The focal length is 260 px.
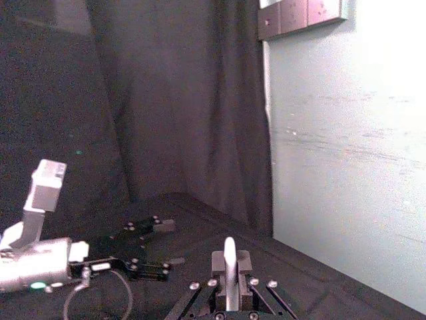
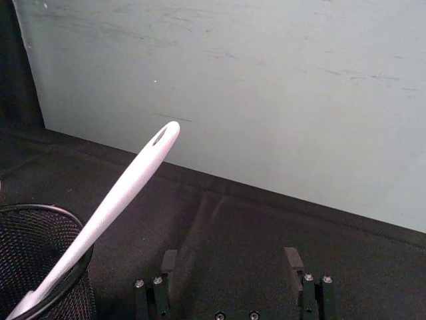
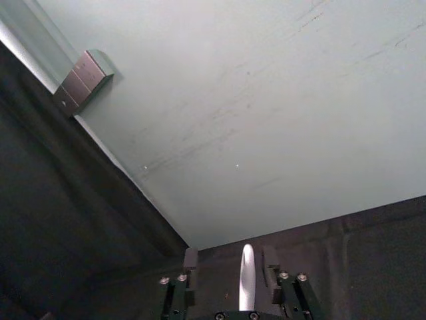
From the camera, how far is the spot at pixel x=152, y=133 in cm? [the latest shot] 83.6 cm
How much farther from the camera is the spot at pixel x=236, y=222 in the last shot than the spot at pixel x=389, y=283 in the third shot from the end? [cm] 23.7 cm
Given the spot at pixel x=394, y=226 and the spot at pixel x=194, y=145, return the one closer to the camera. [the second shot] the spot at pixel x=394, y=226
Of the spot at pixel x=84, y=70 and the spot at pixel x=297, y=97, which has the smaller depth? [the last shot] the spot at pixel x=297, y=97
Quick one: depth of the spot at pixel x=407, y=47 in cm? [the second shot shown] 48.9 cm
